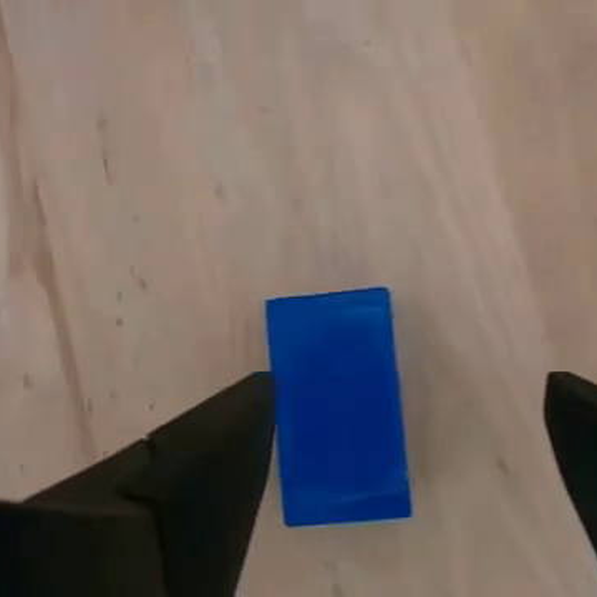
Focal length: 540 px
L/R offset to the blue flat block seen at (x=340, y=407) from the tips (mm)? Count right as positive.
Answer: -15
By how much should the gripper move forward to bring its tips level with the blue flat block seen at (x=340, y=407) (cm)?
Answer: 2.4
